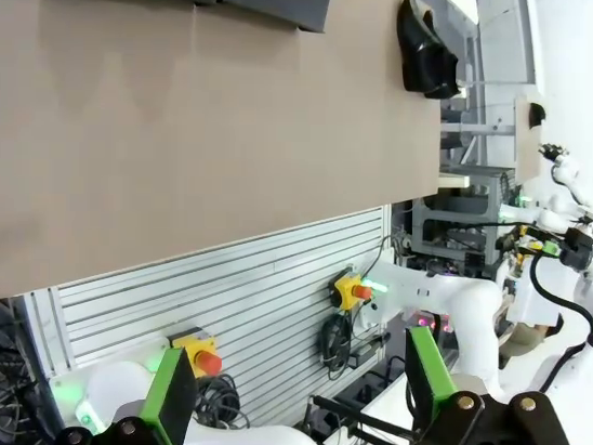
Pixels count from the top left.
**Question:** What's the distance from my viewpoint to the spot at (325, 414)?
**Answer:** 102.1 cm

**Question:** What distance separates the spot at (396, 360) from the camera?
**Answer:** 309.0 cm

**Question:** For the log: distance between the spot at (215, 398) and the spot at (155, 238)?
**Answer:** 43.9 cm

**Question:** between the spot at (215, 398) and the spot at (155, 238) which is further from camera
**Answer:** the spot at (215, 398)

**Question:** Checking: how far is the spot at (578, 97) from my camera right now?
**Answer:** 301.7 cm

**Question:** From the viewpoint of this shot, is the spot at (459, 160) under 400 cm away?
**Answer:** yes

